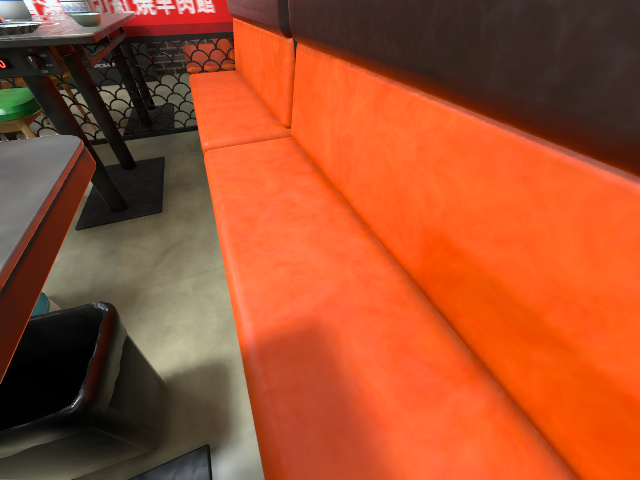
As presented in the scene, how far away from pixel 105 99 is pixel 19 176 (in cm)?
375.4

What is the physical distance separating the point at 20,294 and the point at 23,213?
0.151 feet

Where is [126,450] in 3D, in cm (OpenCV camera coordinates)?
(-43.3, 47.1, 59.8)

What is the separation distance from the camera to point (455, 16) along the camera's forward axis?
0.285 meters

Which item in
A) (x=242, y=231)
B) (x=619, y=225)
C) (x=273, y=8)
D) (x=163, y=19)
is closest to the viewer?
(x=619, y=225)

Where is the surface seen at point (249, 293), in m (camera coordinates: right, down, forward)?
(-0.119, 0.090, 0.450)

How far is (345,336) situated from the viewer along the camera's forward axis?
1.287ft

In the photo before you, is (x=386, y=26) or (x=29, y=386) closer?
(x=386, y=26)

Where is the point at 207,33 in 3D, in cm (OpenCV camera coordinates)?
(-72.0, -132.1, 170.9)

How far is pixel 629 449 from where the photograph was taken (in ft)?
0.756

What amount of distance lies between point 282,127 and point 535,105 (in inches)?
34.87

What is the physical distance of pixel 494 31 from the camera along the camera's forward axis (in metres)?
0.253

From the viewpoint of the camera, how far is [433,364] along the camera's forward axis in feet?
1.187

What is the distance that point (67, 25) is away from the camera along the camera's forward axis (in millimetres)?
908

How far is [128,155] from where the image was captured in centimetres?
163.9

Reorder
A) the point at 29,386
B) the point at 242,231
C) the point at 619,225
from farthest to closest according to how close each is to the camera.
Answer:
the point at 29,386 > the point at 242,231 > the point at 619,225

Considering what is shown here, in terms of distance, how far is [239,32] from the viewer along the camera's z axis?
4.797 ft

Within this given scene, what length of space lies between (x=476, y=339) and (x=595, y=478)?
14.9 cm

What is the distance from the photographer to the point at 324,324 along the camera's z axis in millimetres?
407

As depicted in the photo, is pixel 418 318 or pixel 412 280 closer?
pixel 418 318

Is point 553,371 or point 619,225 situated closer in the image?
point 619,225

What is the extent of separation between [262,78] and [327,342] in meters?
1.179

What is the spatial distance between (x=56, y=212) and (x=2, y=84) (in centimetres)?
283.2
